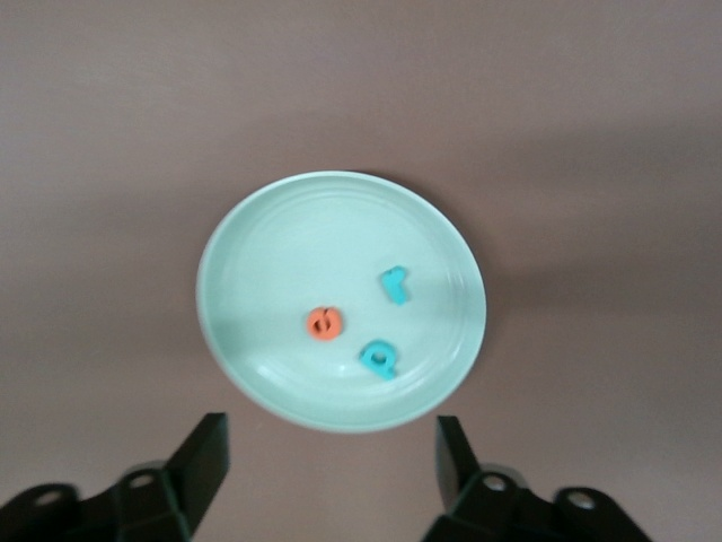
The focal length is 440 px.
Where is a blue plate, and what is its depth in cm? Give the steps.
Position in the image: (311, 242)
Endpoints: (197, 302), (485, 302)
Span in the image = 485 - 197 = 288 px
True span ≈ 19.8 cm
Distance from the camera = focal length * true span / span in the image = 440 * 19.8 / 288 = 30.2 cm
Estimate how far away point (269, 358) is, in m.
0.342
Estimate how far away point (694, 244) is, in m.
0.280
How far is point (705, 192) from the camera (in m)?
0.268
